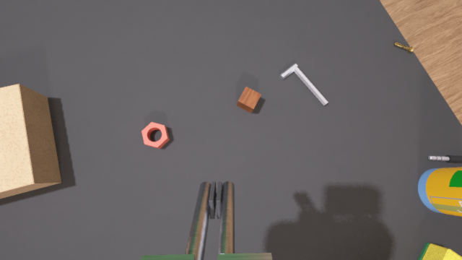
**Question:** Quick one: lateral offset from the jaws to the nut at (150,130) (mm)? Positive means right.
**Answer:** -111

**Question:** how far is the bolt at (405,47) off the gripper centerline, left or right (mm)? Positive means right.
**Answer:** +286

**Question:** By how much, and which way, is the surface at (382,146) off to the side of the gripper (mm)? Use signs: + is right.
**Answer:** +235

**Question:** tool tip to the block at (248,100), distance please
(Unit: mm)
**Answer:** 262

